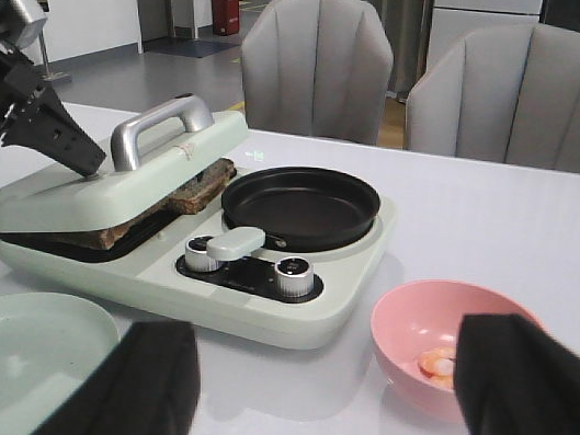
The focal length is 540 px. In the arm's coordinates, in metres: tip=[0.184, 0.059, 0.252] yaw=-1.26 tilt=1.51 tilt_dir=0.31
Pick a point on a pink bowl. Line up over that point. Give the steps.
Pink bowl: pixel (416, 320)
Going straight down, the gripper lands: below the picture
Gap right in the picture ≈ 0.078 m
Gap up in the picture ≈ 0.276 m
Picture right, in the arm's axes = (cos(yaw), sin(yaw)) = (cos(-1.26), sin(-1.26)) = (0.306, -0.952)
Picture up, in the arm's axes = (-sin(yaw), cos(yaw)) = (0.952, 0.306)
Move = gap right · picture right + gap up · picture up = 0.078 · (0.306, -0.952) + 0.276 · (0.952, 0.306) = (0.287, 0.010) m
New position = tip + move = (0.184, 0.059) + (0.287, 0.010) = (0.471, 0.069) m
Distance to move = √(0.287² + 0.010²) = 0.287 m
Lined up to begin with (within 0.02 m)? 0.287 ≥ 0.02, so no
